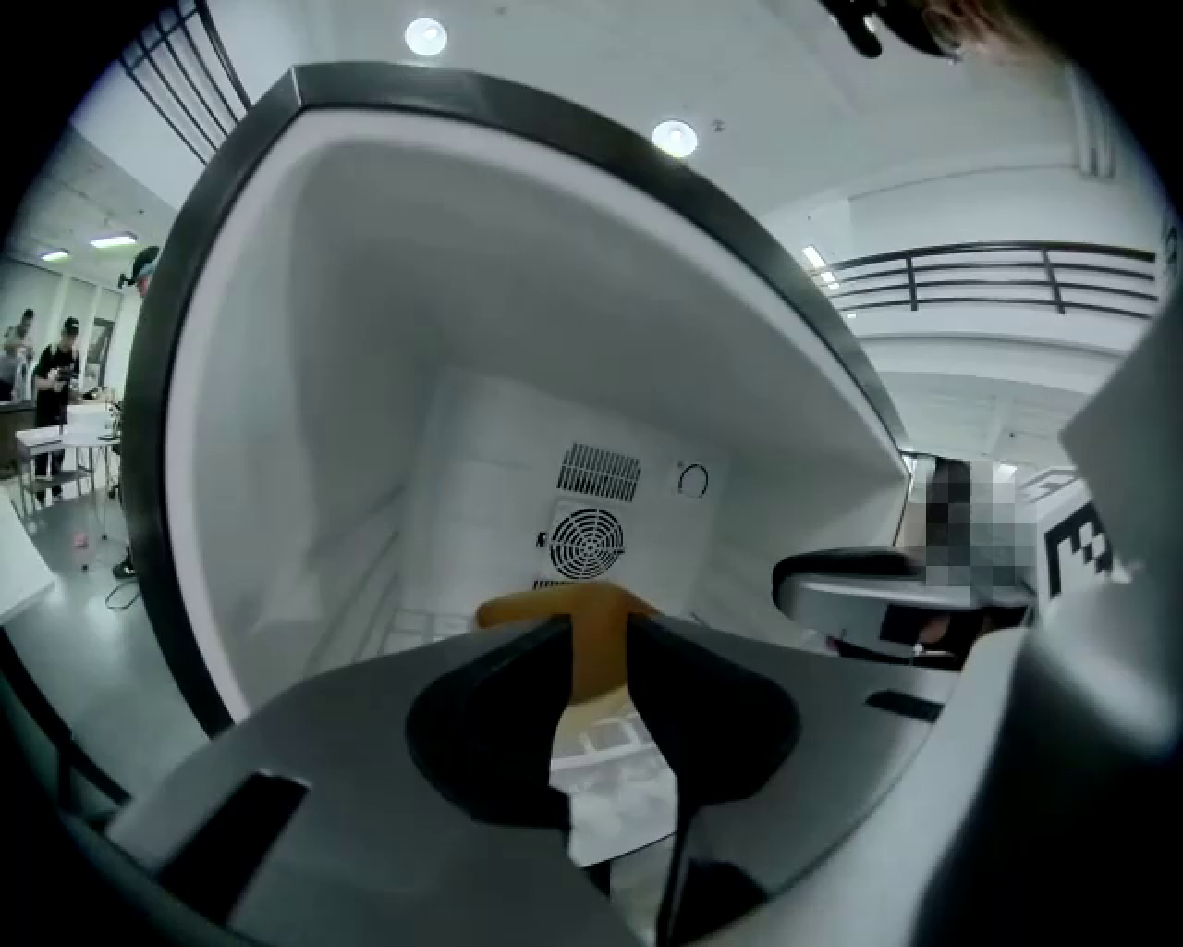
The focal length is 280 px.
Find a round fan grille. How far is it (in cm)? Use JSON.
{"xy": [588, 541], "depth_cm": 27.6}
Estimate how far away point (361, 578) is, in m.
0.122
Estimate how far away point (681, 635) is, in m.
0.080
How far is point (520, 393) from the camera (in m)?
0.235
